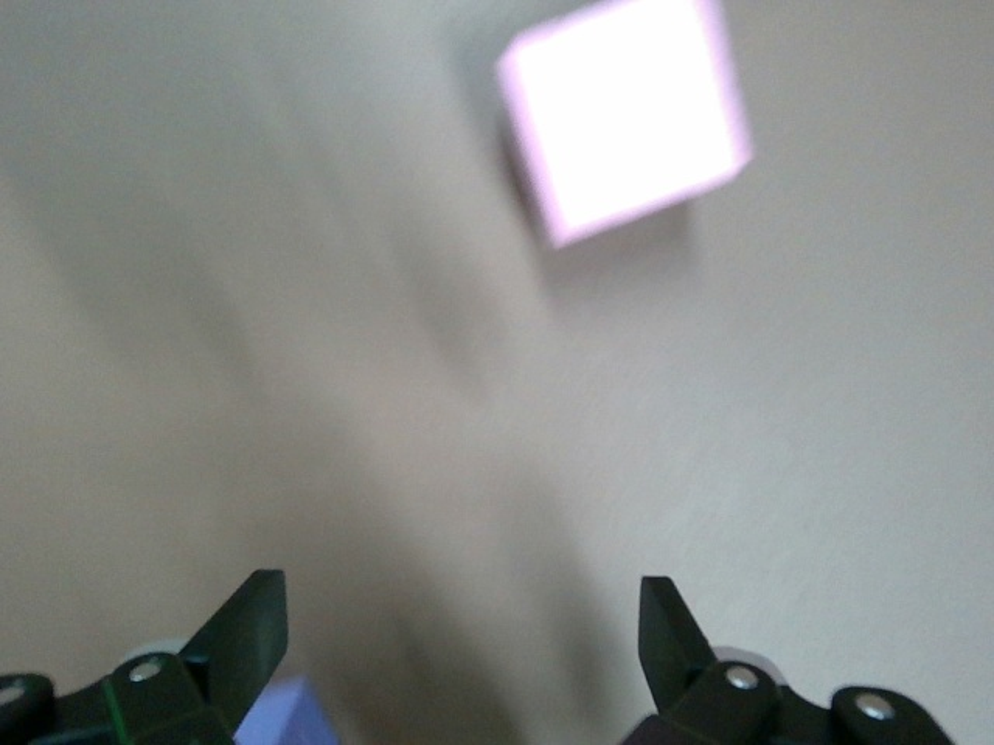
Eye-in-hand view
How far is the pink block from the fingertips, broken down into sideways, up-down and forward-back? No need to be exact. Spell it out.
Five centimetres right, then fifteen centimetres up, then three centimetres forward
